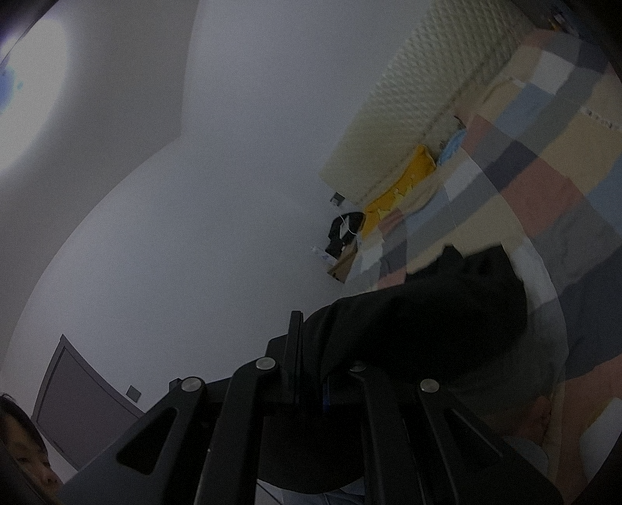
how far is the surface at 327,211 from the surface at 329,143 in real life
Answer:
approx. 65 centimetres
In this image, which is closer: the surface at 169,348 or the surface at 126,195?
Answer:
the surface at 169,348
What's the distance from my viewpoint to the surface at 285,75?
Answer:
approx. 120 centimetres
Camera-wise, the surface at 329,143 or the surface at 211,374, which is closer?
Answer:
the surface at 211,374
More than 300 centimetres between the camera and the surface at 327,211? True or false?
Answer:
false
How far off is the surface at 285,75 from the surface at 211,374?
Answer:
approx. 195 centimetres
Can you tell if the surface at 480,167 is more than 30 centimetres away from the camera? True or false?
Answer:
true
